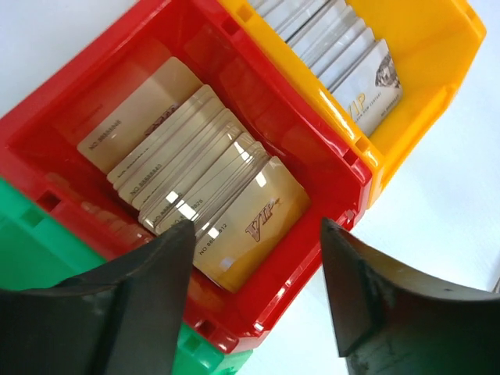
[INFO] depth at the card near (173, 83): 20.0 cm
[INFO] gripper lateral delta to the card near (173, 83): left 5.5 cm
